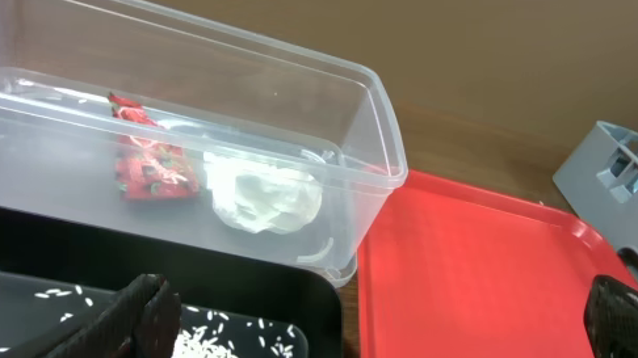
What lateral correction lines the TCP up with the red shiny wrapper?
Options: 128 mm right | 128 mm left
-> 128 mm left
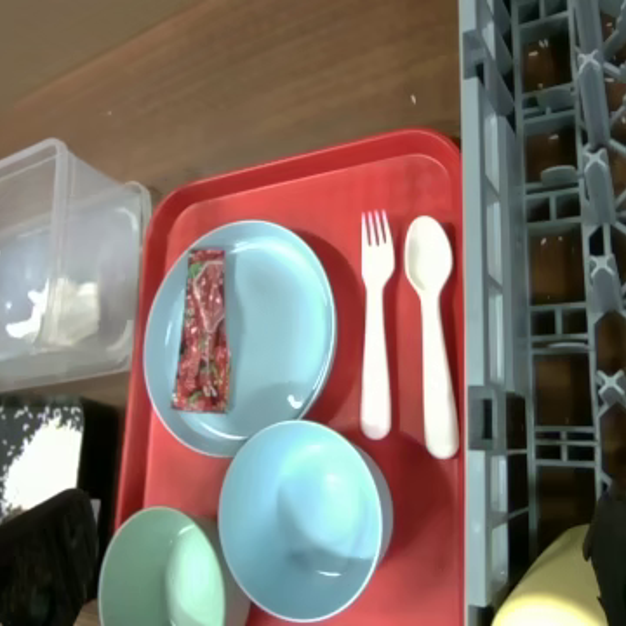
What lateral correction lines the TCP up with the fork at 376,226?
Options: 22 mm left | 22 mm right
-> 22 mm right
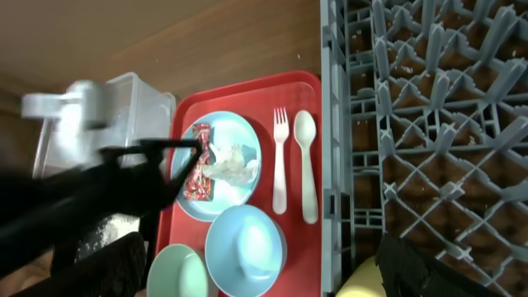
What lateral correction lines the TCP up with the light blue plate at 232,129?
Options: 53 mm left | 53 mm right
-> 53 mm left
